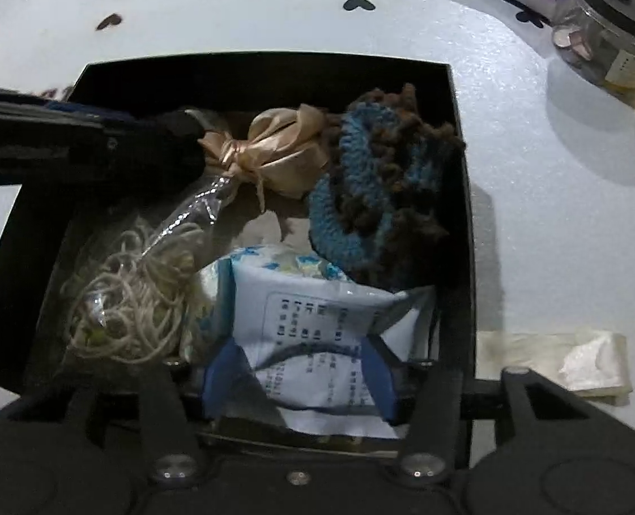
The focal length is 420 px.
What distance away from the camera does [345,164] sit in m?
0.155

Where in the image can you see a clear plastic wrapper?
(571, 357)

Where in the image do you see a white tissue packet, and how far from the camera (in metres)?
(322, 318), 0.150 metres

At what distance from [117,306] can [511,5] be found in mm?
396

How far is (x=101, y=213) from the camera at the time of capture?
0.204m

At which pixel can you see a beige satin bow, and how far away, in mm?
[294,157], 200 mm

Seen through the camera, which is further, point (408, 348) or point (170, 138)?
point (170, 138)

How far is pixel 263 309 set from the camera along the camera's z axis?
0.152 metres

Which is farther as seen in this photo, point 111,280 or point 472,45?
point 472,45

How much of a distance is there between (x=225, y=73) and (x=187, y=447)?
187 millimetres

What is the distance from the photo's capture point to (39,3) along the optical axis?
358 millimetres

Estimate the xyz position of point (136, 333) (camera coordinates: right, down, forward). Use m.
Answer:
(-0.078, 0.034, 0.169)

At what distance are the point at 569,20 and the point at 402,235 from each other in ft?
0.896

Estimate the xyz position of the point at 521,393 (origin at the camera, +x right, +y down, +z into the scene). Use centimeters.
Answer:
(4.7, 3.1, 8.6)

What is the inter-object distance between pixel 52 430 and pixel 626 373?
0.247 metres

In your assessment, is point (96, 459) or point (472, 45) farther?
point (472, 45)

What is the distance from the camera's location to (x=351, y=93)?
20.3 centimetres

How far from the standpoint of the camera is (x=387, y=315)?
154 millimetres

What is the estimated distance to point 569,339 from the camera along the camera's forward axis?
18.7cm

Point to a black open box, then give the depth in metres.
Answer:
(461, 165), 0.155 metres

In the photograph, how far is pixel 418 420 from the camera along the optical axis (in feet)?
0.252
